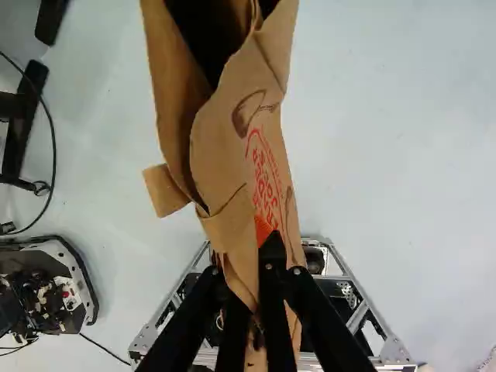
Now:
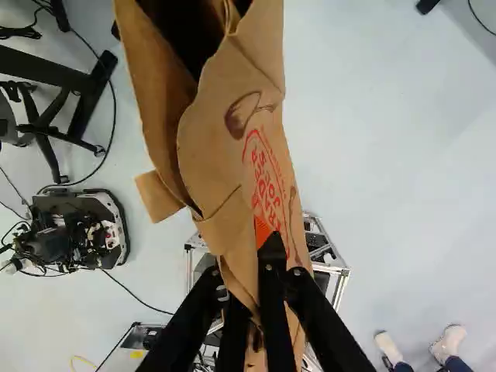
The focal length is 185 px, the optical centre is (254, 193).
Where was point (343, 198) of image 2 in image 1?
[361, 212]
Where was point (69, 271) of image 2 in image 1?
[27, 342]
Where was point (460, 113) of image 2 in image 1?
out of view
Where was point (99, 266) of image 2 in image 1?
[63, 330]
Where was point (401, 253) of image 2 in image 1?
[439, 272]
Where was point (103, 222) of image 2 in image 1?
[56, 279]
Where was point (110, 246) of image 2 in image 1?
[70, 308]
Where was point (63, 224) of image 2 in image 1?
[9, 286]
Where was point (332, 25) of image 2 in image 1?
out of view
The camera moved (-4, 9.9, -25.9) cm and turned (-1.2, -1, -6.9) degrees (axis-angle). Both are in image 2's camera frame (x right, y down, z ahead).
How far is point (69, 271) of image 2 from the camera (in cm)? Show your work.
Match in image 1: (27, 342)
Lens distortion: too large to triangulate
Estimated depth ≈ 119.3 cm
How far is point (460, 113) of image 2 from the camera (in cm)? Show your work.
Match in image 1: out of view, so can't triangulate
Estimated depth ≈ 89.9 cm
